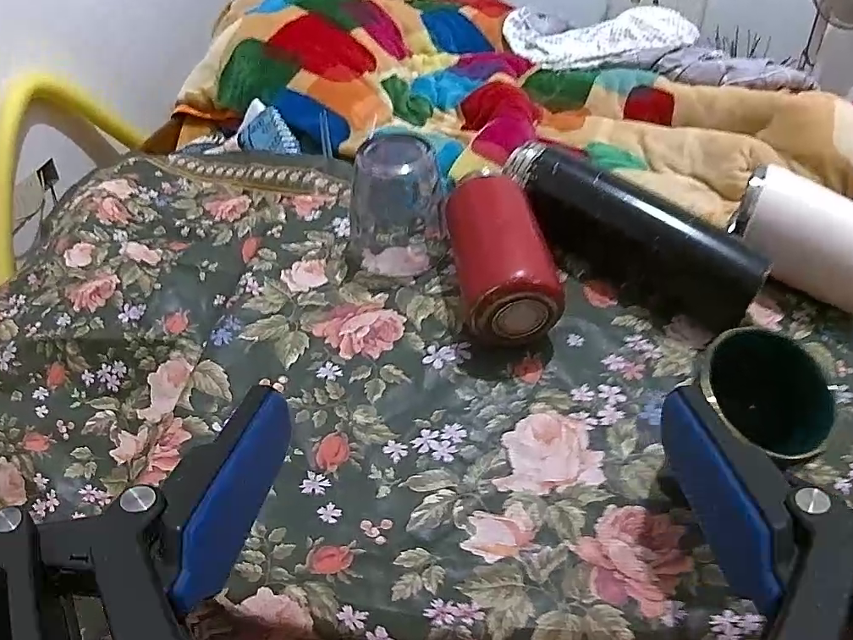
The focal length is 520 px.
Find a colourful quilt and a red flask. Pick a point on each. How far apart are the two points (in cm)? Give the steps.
Colourful quilt: at (349, 60), depth ≈ 72.6 cm
Red flask: at (505, 267), depth ≈ 29.1 cm
Gap across the image ≈ 35.9 cm
Depth gap = 72.6 − 29.1 = 43.5 cm
Total distance = √(gap across the image² + depth gap²) = √(35.9² + 43.5²) = 56.4 cm
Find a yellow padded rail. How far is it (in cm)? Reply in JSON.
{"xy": [73, 95], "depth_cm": 97.5}
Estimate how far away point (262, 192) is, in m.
0.58
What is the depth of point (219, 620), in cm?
18.2
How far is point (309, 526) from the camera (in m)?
0.22
